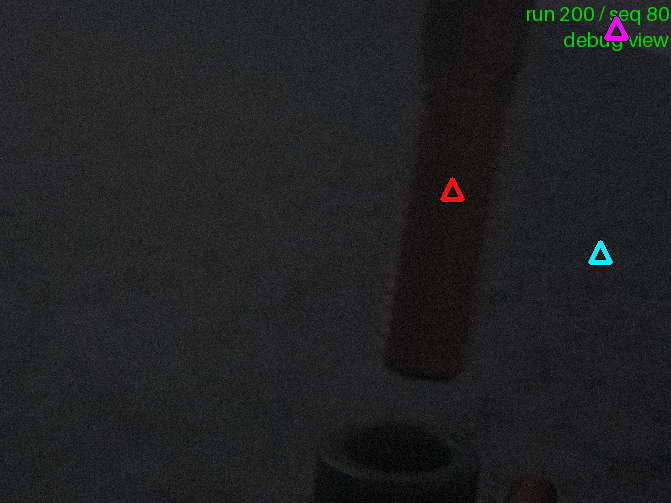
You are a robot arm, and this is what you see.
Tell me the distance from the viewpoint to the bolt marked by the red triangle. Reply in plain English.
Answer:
The bolt marked by the red triangle lies at roughly 8.8cm from the camera.
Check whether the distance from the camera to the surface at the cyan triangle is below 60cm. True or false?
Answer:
True
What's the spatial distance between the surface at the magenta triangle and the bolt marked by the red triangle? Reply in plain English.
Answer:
From the surface at the magenta triangle to the bolt marked by the red triangle it is 43.7cm.
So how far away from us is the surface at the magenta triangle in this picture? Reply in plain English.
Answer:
Measured from the camera, the surface at the magenta triangle is 49.3cm away.
